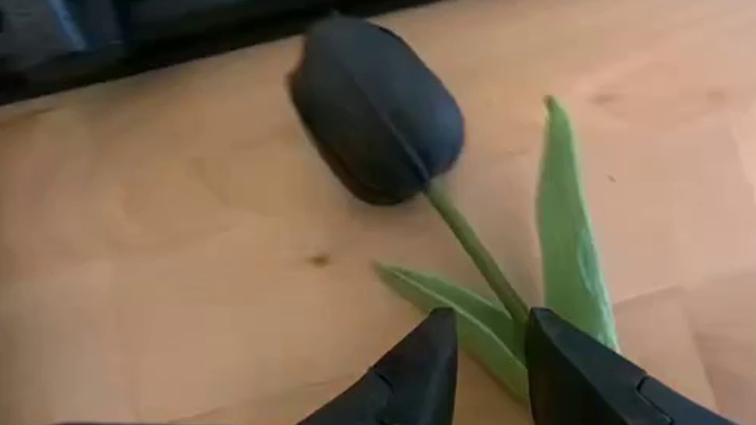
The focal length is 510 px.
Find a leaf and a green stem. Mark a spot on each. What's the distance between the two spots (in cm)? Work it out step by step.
Leaf: at (576, 293), depth ≈ 12.7 cm
Green stem: at (437, 196), depth ≈ 13.1 cm
Gap in the image plane ≈ 4.3 cm
Depth gap = 13.1 − 12.7 = 0.4 cm
Distance = √(gap in the image plane² + depth gap²) = √(4.3² + 0.4²) = 4.3 cm
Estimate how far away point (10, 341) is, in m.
0.141
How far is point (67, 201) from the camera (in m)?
0.147
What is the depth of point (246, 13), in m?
0.145
